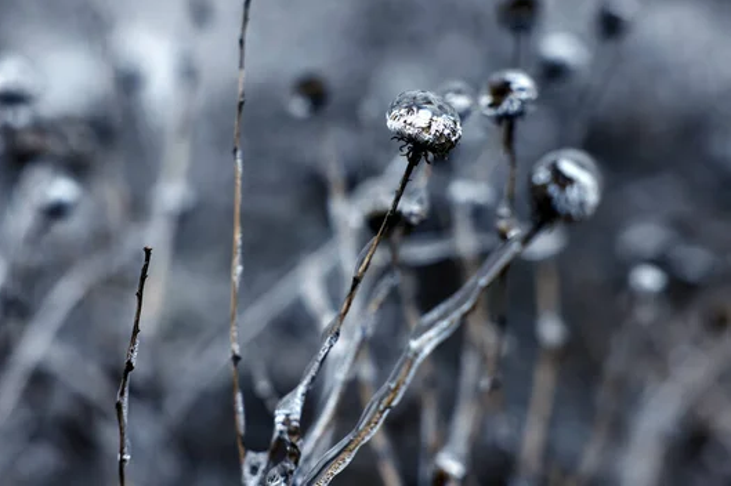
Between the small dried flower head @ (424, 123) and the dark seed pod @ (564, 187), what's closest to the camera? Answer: That would be the small dried flower head.
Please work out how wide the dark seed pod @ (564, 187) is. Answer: Close to 1 centimeter.
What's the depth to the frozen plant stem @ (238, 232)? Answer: It's 15 centimeters away.
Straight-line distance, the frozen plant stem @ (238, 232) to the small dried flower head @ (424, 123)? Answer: I get 3 centimeters.
